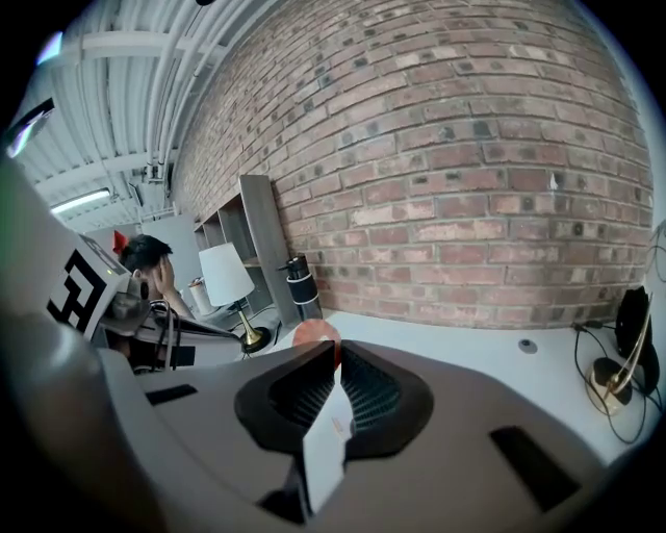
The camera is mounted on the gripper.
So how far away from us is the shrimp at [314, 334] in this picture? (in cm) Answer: 12.0
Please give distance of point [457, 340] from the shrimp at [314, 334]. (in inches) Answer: 17.2
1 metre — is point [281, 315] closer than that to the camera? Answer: yes
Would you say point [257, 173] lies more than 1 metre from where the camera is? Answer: no
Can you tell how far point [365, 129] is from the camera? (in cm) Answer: 33.5
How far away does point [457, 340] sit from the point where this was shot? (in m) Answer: 0.341
